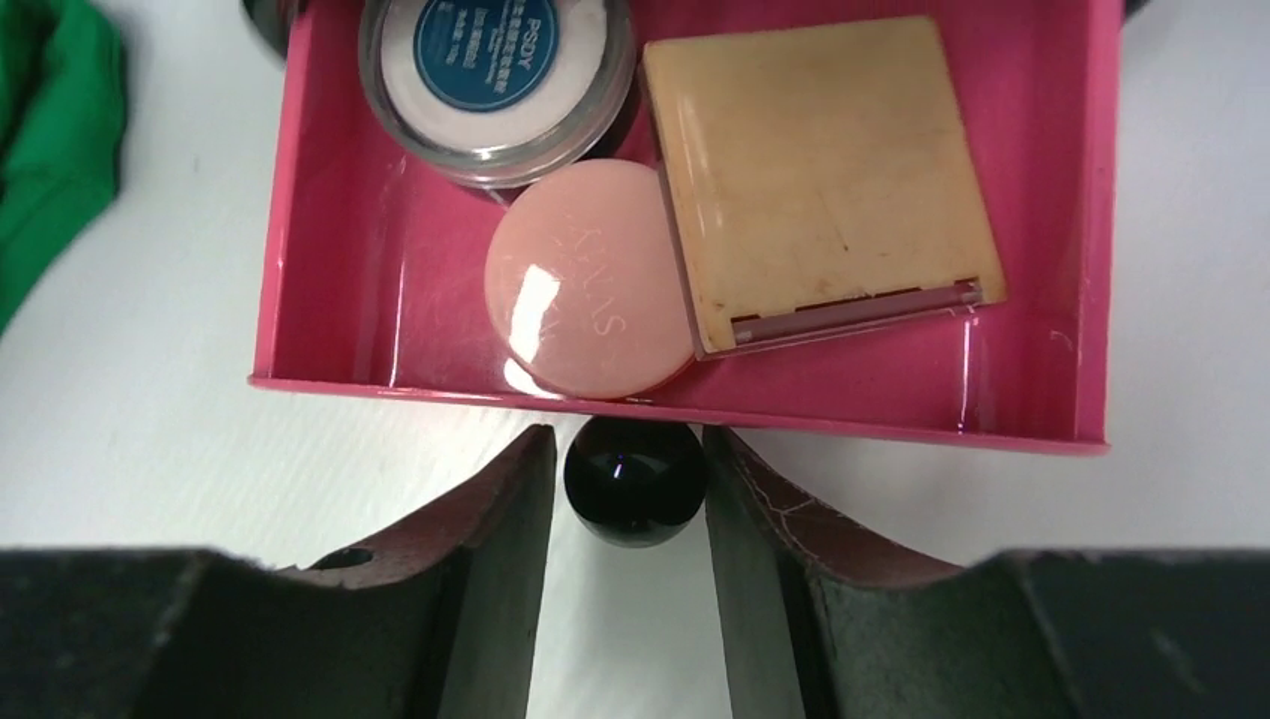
- Judging by the image, how wide do you think the pink round puff is? [millimetres] No need to be exact.
- about 40 millimetres
- At what distance from the camera does the round white-rimmed compact appear? [millimetres] No need to be exact.
- about 132 millimetres
- I'm wondering how far the black knob at column 635, row 487 is from the round white-rimmed compact at column 487, row 60. [millimetres] No need to be exact.
- about 91 millimetres
- what depth is the pink round puff at
[millimetres] No need to be exact.
- about 131 millimetres
- Guess how far the black knob is from the lens. [millimetres] No need to be exact.
- about 122 millimetres
